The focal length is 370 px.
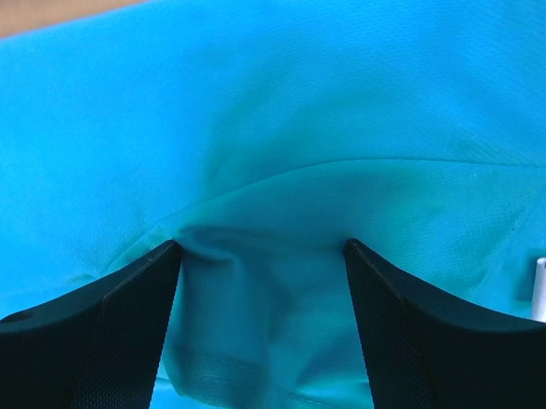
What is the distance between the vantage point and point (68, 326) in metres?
0.07

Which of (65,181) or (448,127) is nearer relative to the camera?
(448,127)

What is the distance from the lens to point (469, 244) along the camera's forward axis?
0.14 metres

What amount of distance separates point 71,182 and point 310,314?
0.12 meters

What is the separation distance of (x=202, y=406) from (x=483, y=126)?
178 mm

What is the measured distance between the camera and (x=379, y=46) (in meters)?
0.13

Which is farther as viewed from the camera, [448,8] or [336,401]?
[336,401]

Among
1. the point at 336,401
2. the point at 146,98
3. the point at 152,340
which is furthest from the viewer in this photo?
the point at 336,401

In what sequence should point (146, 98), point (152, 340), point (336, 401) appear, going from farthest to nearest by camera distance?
1. point (336, 401)
2. point (146, 98)
3. point (152, 340)

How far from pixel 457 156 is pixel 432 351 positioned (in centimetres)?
8.8

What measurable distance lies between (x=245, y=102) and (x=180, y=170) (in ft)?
0.12

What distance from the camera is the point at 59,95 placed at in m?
0.14

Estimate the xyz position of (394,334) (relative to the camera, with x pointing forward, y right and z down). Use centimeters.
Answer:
(9.2, 3.1, 3.3)

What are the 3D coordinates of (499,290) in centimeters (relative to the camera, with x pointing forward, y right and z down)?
(14.7, 9.2, 3.5)

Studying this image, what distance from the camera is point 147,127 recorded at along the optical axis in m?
0.14

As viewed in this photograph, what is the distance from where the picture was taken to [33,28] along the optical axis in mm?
140

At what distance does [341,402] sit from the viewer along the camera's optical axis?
0.17 metres

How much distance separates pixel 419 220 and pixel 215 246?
0.08 meters

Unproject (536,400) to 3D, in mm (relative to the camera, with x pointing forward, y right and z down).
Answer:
(47, 34, 25)

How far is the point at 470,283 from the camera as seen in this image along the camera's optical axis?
0.15m

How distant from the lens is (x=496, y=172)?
135mm

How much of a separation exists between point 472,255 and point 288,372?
97 mm
